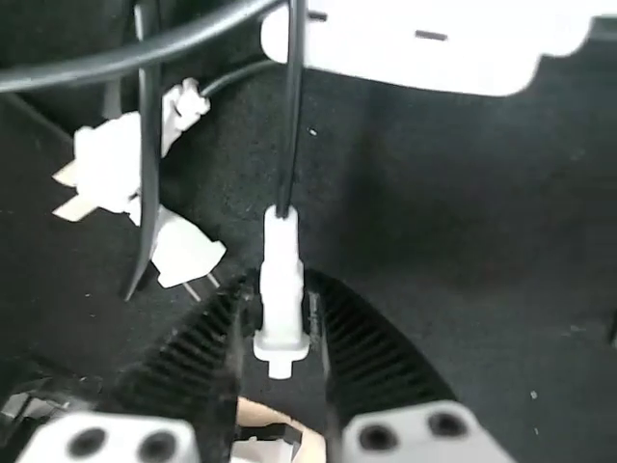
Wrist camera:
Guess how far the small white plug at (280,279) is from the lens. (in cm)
12.0 centimeters
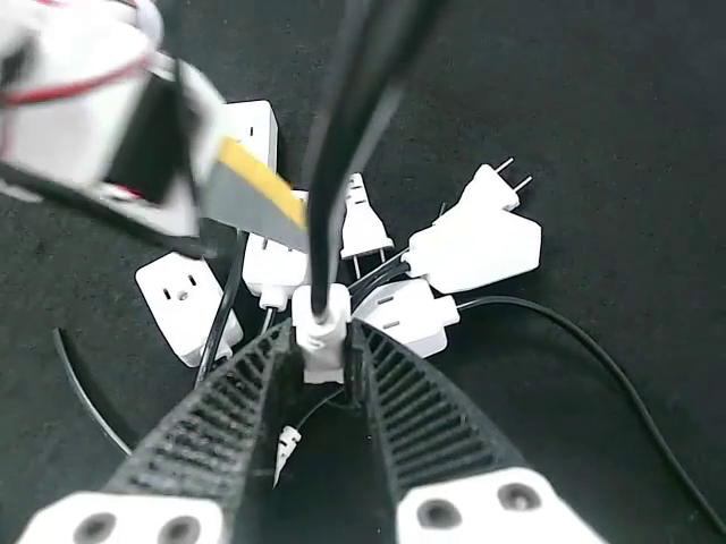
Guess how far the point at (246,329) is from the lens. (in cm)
22.0 centimeters
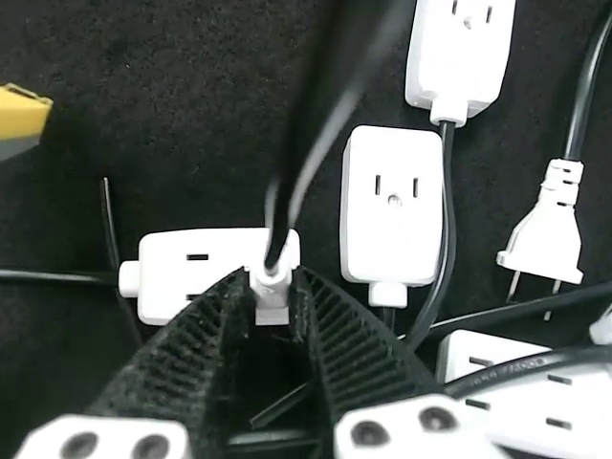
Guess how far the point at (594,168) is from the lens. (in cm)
15.1 centimeters
